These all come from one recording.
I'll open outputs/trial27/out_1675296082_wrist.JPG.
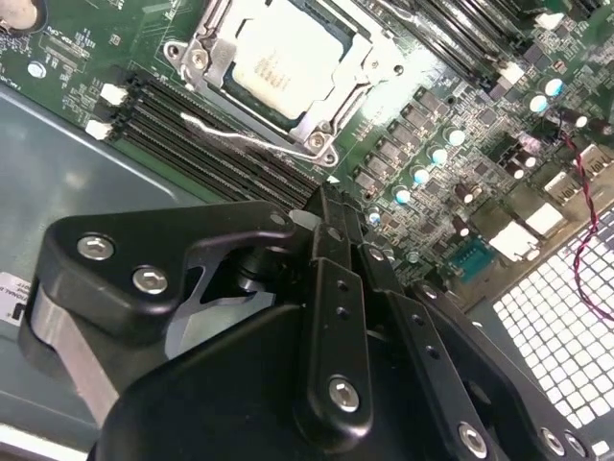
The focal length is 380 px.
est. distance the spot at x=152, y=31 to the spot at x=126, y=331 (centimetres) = 16.2
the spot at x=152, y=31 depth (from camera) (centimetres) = 17.7
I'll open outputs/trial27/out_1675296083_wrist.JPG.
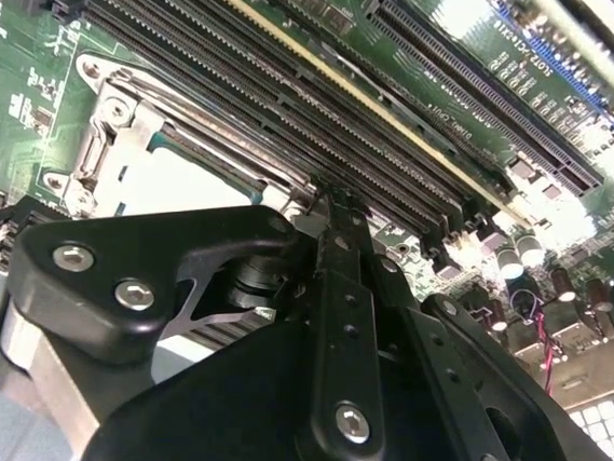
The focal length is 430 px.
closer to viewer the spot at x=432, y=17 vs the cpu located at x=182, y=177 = spot at x=432, y=17
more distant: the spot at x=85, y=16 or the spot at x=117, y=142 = spot at x=117, y=142
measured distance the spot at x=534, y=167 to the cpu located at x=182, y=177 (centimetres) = 11.8
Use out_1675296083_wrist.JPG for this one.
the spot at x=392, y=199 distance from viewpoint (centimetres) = 15.2
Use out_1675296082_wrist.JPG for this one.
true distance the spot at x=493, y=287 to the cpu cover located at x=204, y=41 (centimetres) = 20.0
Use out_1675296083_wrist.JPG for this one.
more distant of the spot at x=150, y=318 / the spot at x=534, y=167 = spot at x=534, y=167
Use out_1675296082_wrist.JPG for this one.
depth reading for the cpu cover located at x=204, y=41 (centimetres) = 17.5
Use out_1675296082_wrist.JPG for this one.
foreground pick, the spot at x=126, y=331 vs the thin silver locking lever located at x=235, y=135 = spot at x=126, y=331
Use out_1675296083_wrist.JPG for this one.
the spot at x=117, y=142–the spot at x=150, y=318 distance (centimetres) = 9.6
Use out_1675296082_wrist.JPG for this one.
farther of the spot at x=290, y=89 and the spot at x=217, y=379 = spot at x=290, y=89
